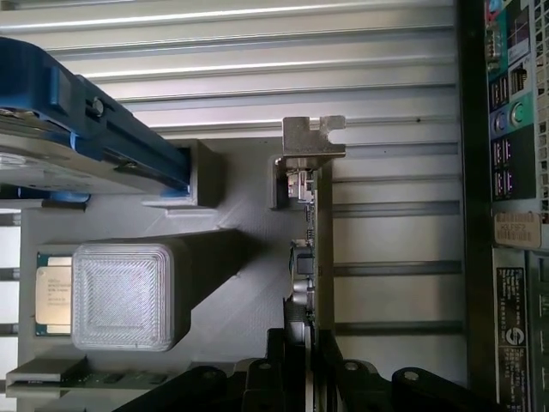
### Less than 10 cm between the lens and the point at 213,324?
No

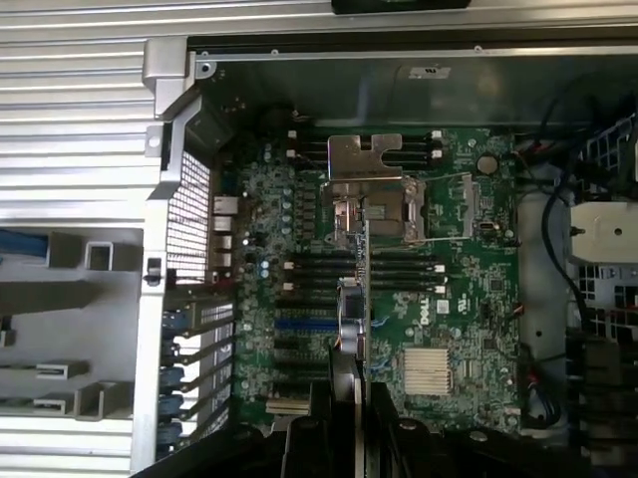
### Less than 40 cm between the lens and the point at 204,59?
Yes

